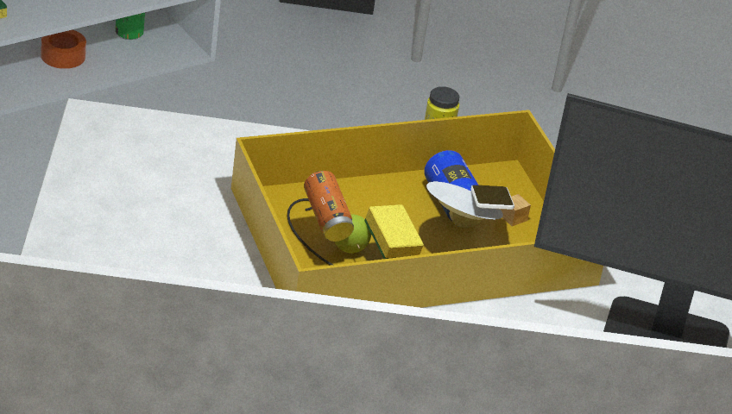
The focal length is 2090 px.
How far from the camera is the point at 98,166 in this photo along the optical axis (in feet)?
13.114

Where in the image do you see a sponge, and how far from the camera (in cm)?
(393, 231), 379.4 cm

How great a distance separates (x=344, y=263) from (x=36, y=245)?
56.2 centimetres

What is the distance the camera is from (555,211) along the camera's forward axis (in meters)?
3.691

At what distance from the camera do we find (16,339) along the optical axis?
10.339 ft

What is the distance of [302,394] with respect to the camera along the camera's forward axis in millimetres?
3185

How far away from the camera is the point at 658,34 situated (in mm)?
5796

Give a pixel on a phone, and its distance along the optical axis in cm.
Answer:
[492,197], 386.2 cm

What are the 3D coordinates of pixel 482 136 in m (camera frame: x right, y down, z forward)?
(0.228, -0.138, 4.108)

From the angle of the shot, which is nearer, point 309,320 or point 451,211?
point 309,320

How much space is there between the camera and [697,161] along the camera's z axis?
11.650ft

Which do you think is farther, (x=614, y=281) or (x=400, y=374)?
(x=614, y=281)

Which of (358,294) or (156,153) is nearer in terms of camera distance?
(358,294)

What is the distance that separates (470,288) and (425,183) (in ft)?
1.162

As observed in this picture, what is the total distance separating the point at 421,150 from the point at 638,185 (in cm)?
59.6

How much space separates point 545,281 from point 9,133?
5.708ft

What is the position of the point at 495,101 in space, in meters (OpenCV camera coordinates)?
(0.337, -0.275, 5.435)

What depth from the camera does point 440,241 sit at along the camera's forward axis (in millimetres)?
3937

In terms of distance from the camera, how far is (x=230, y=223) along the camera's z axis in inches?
153.76
